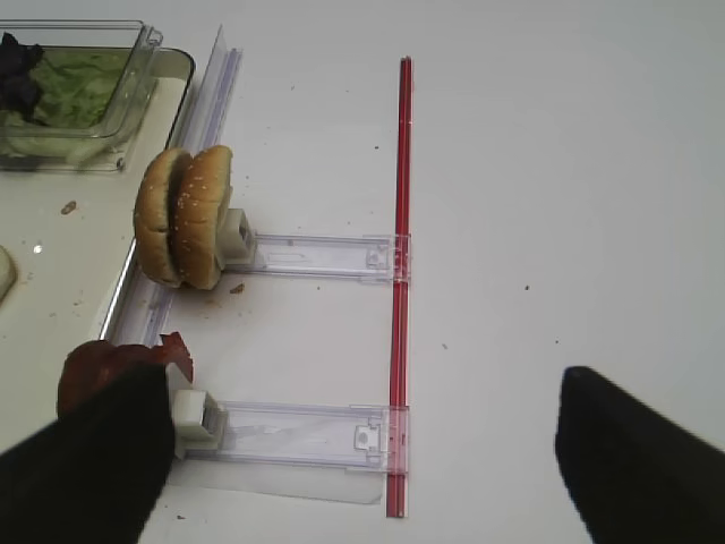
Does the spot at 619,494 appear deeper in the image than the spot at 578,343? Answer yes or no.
no
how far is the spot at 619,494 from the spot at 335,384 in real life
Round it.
about 10 inches
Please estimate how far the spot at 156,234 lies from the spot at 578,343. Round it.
about 11 inches
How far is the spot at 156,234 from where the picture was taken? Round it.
about 13 inches
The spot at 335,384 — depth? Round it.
about 14 inches
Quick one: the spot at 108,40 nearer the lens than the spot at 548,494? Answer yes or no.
no
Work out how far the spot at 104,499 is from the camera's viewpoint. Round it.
about 4 inches
